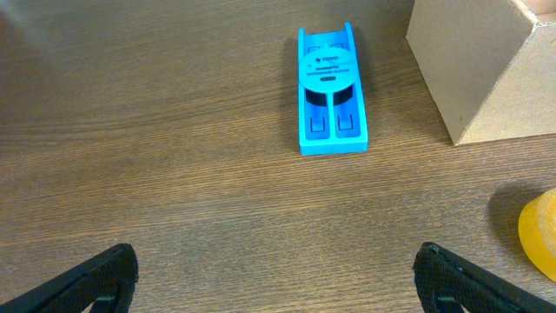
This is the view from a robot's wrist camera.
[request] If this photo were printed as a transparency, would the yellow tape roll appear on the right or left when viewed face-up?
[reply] right
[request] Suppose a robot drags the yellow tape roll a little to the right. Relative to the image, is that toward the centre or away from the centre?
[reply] away from the centre
